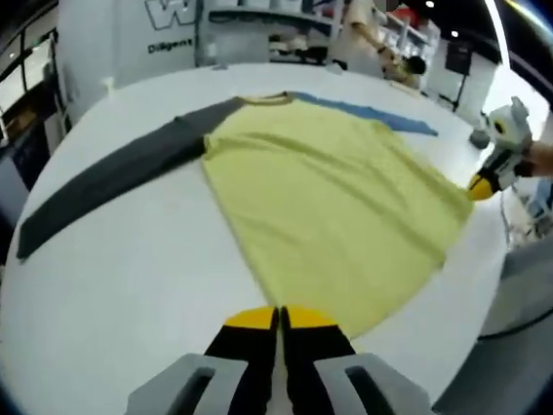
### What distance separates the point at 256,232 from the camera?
6.5 inches

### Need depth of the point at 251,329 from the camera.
3.2 inches

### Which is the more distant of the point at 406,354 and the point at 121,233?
the point at 121,233

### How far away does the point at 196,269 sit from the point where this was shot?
5.5 inches

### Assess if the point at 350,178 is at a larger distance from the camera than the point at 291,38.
no

